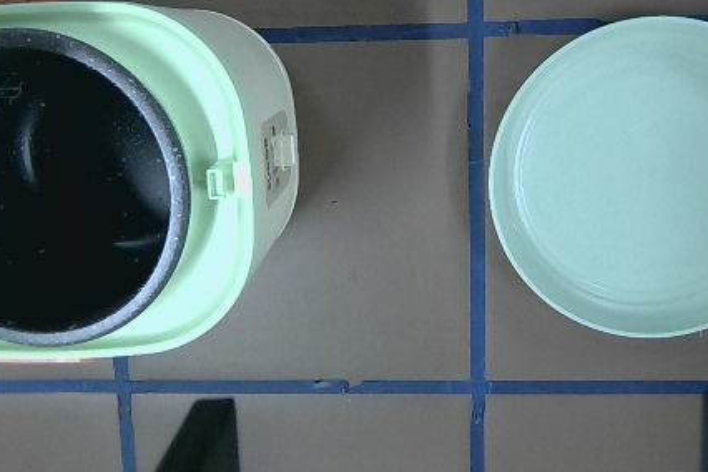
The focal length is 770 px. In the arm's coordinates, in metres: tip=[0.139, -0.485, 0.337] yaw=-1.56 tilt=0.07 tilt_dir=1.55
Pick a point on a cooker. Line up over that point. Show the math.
Cooker: pixel (246, 90)
Where the gripper would land: (463, 173)
Offset right in the image ≈ -0.101 m
Offset up in the image ≈ 0.060 m
Image right, in the arm's axes = (cos(yaw), sin(yaw)) = (cos(-1.56), sin(-1.56)) = (0.011, -1.000)
Image up, in the arm's axes = (-sin(yaw), cos(yaw)) = (1.000, 0.011)
Move = offset right × image right + offset up × image up = -0.101 × (0.011, -1.000) + 0.060 × (1.000, 0.011) = (0.059, 0.102) m
New position = tip + move = (0.139, -0.485) + (0.059, 0.102) = (0.198, -0.383) m
Length of the move = √(0.059² + 0.102²) = 0.118 m
Already lined up (within 0.02 m)? 0.118 ≥ 0.02, so no
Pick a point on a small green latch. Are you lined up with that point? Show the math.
Small green latch: pixel (218, 178)
Where the gripper would land: (463, 173)
Offset right in the image ≈ -0.104 m
Offset up in the image ≈ 0.024 m
Image right, in the arm's axes = (cos(yaw), sin(yaw)) = (cos(-1.56), sin(-1.56)) = (0.011, -1.000)
Image up, in the arm's axes = (-sin(yaw), cos(yaw)) = (1.000, 0.011)
Move = offset right × image right + offset up × image up = -0.104 × (0.011, -1.000) + 0.024 × (1.000, 0.011) = (0.023, 0.104) m
New position = tip + move = (0.139, -0.485) + (0.023, 0.104) = (0.162, -0.381) m
Length of the move = √(0.023² + 0.104²) = 0.107 m
Lined up (within 0.02 m)? 0.107 ≥ 0.02, so no
